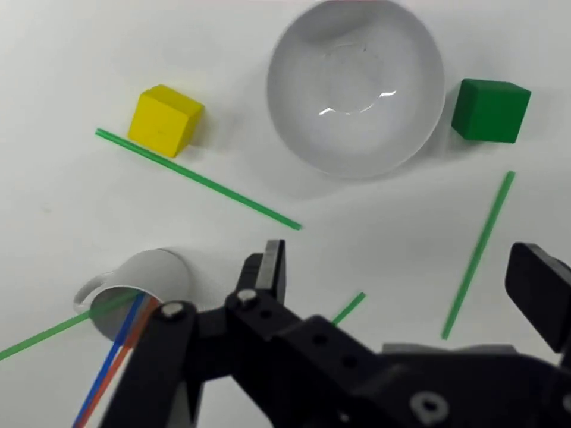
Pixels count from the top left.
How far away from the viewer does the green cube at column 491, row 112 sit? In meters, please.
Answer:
0.382
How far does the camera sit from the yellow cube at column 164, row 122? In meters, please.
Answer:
0.419
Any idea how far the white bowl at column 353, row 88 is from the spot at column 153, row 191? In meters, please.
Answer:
0.251
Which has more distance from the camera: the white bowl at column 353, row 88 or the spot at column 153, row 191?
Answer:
spot at column 153, row 191
